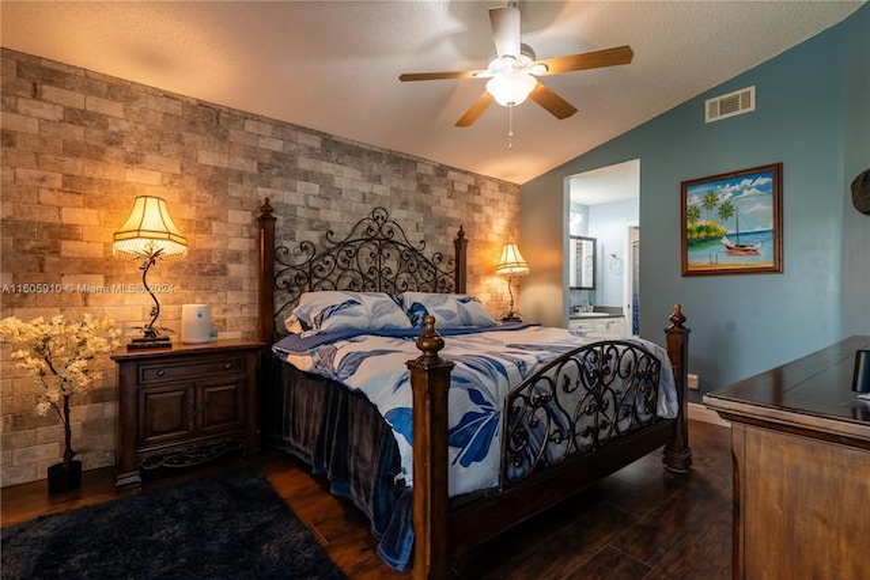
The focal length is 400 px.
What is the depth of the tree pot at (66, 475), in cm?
216.8
